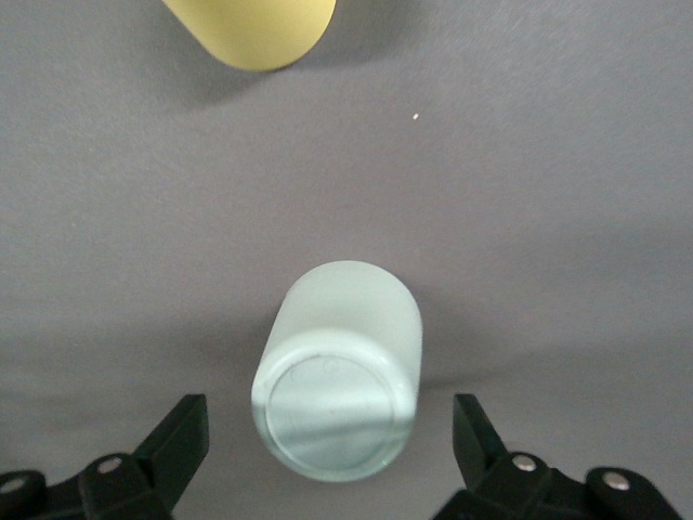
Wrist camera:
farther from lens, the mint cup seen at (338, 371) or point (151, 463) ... the mint cup seen at (338, 371)
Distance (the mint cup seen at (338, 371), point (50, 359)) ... 192 millimeters
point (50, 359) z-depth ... 233 millimeters
